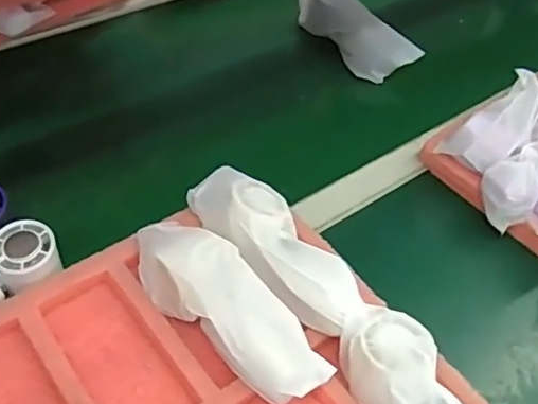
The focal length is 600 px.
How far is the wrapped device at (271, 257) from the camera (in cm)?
52.2
